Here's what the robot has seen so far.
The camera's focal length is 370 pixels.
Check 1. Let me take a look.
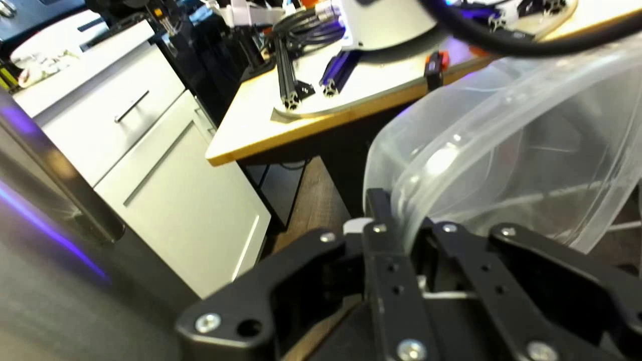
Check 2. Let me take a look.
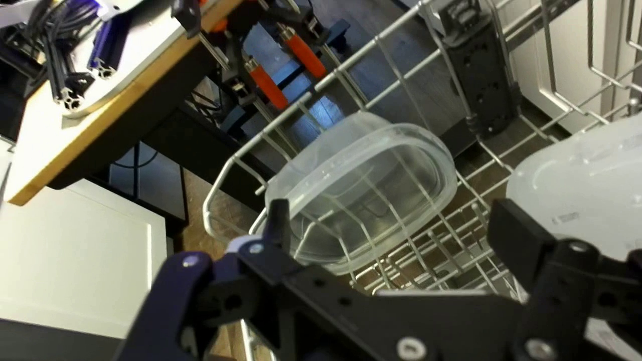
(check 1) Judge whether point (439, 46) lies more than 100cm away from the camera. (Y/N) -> N
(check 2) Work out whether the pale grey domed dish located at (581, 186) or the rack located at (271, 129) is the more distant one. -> the rack
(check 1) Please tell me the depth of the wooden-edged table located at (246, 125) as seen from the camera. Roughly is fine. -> 63cm
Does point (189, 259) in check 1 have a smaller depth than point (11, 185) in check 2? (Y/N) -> N
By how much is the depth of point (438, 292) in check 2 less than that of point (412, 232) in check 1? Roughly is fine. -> 3cm
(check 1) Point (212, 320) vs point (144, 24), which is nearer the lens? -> point (212, 320)
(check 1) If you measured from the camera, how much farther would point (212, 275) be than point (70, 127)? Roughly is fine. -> 38cm
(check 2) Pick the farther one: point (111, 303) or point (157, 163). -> point (157, 163)
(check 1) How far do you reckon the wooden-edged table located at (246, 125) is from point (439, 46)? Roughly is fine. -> 33cm
